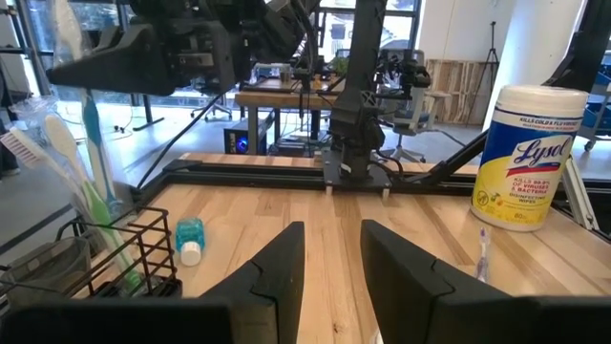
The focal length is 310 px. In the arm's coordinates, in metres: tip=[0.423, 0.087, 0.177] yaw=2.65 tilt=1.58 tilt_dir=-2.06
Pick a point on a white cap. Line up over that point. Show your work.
White cap: pixel (192, 249)
Going straight down, the gripper lands: below the picture
Offset right in the picture ≈ -0.147 m
Offset up in the picture ≈ 0.226 m
Picture right, in the arm's axes = (cos(yaw), sin(yaw)) = (cos(2.65), sin(2.65)) = (-0.882, 0.472)
Picture up, in the arm's axes = (-sin(yaw), cos(yaw)) = (-0.472, -0.882)
Move = offset right * picture right + offset up * picture up = -0.147 * (-0.882, 0.472) + 0.226 * (-0.472, -0.882) = (0.023, -0.269) m
New position = tip + move = (0.423, 0.087) + (0.023, -0.269) = (0.446, -0.182) m
Distance to move = sqrt(0.023^2 + (-0.269)^2) = 0.270 m
Lined up already (within 0.02 m)? 0.270 >= 0.02, so no
